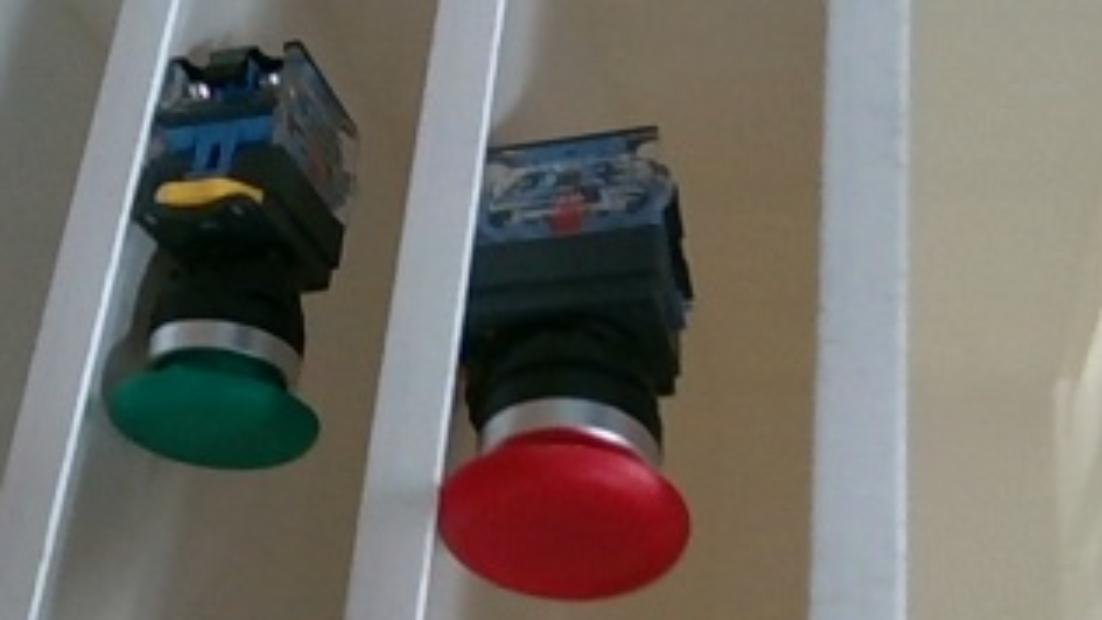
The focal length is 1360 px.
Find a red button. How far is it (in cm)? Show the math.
Pixel: (564, 516)
Edge pixels: (442, 514), (687, 514)
Size in pixels = 687 − 442 = 245 px
True size ≈ 3.6 cm
Distance from the camera = focal length × true size / size in pixels = 1360 × 3.6 / 245 = 20.0 cm
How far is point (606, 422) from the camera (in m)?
0.205
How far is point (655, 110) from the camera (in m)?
0.339
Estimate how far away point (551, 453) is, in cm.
19.9
